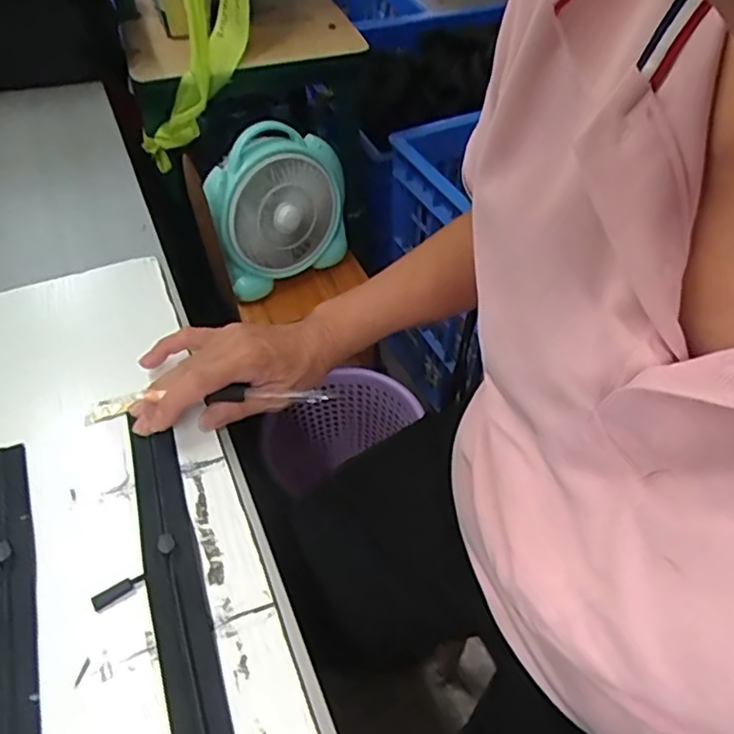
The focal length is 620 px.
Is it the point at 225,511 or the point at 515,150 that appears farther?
the point at 225,511

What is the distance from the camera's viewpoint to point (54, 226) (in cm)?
104.6

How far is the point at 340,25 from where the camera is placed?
0.963 meters

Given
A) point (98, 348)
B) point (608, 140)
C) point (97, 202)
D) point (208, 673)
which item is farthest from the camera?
point (97, 202)

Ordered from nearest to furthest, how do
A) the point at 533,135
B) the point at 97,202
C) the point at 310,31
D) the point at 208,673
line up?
the point at 533,135
the point at 208,673
the point at 310,31
the point at 97,202

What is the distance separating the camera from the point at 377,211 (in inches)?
45.19

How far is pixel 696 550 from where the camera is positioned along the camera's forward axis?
0.234 metres

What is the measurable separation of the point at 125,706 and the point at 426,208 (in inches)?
33.65

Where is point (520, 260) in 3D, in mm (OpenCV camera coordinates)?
(72, -50, 290)

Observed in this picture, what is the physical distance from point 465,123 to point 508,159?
0.853 m

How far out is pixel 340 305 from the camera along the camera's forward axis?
50.4 cm

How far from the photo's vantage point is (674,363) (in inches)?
8.54

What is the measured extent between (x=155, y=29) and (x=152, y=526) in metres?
0.854

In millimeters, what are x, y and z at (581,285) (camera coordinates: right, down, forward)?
(89, -34, 259)

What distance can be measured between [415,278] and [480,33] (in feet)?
4.314

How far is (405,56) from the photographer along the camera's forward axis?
61.20 inches

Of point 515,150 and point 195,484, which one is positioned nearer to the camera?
point 515,150

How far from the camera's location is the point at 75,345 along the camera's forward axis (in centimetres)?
63.3

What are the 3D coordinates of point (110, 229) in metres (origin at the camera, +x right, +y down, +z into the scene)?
(-0.483, -0.259, 1.172)

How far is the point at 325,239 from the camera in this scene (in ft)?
3.324

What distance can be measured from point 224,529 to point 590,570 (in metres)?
0.230

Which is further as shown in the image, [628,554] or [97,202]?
[97,202]

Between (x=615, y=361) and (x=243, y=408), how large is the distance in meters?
0.280
